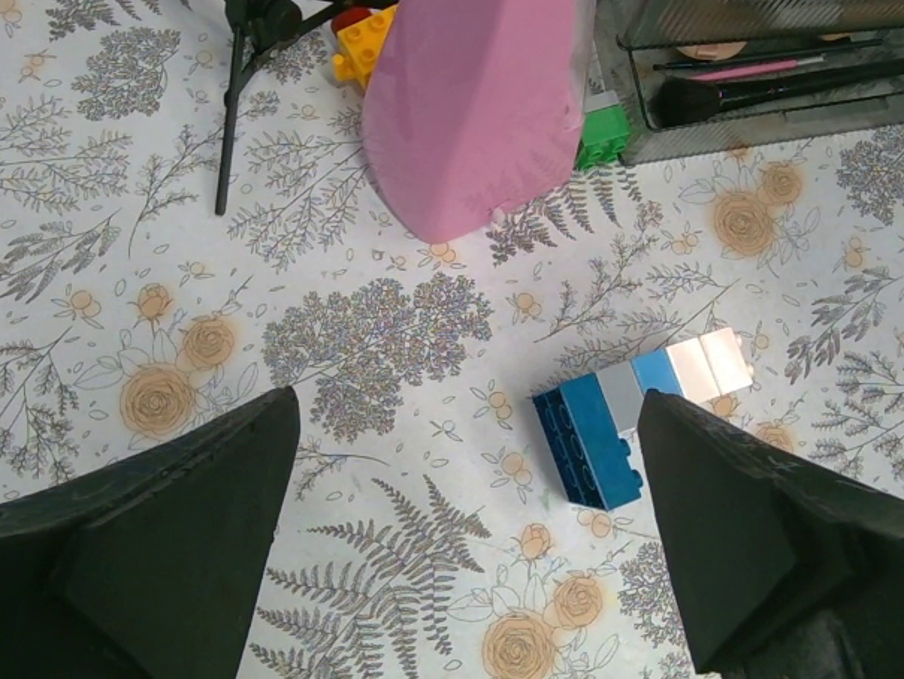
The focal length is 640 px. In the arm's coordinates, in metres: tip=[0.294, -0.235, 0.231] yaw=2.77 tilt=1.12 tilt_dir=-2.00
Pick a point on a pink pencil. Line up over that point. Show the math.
Pink pencil: at (758, 69)
Where the gripper would land: (422, 455)
Error right in the picture ≈ 0.218 m
Error up in the picture ≈ 0.251 m
Picture right, in the arm's axes = (cos(yaw), sin(yaw)) = (cos(2.77), sin(2.77)) = (-0.932, 0.363)
Picture up, in the arm's axes = (-sin(yaw), cos(yaw)) = (-0.363, -0.932)
Move = error right × picture right + error up × picture up = 0.218 × (-0.932, 0.363) + 0.251 × (-0.363, -0.932) = (-0.294, -0.155) m
Target = tip + move = (0.294, -0.235) + (-0.294, -0.155) = (0.000, -0.390) m
Length of the move = √((-0.294)² + (-0.155)²) = 0.332 m
Lined up before the move (within 0.02 m)? 0.332 ≥ 0.02, so no
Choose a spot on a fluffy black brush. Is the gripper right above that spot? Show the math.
Fluffy black brush: at (688, 102)
Where the gripper would land: (422, 455)
Error right in the picture ≈ 0.161 m
Error up in the picture ≈ 0.216 m
Picture right, in the arm's axes = (cos(yaw), sin(yaw)) = (cos(2.77), sin(2.77)) = (-0.932, 0.363)
Picture up, in the arm's axes = (-sin(yaw), cos(yaw)) = (-0.363, -0.932)
Move = error right × picture right + error up × picture up = 0.161 × (-0.932, 0.363) + 0.216 × (-0.363, -0.932) = (-0.228, -0.143) m
Target = tip + move = (0.294, -0.235) + (-0.228, -0.143) = (0.066, -0.378) m
Length of the move = √((-0.228)² + (-0.143)²) = 0.269 m
Lined up (within 0.02 m)? 0.269 ≥ 0.02, so no
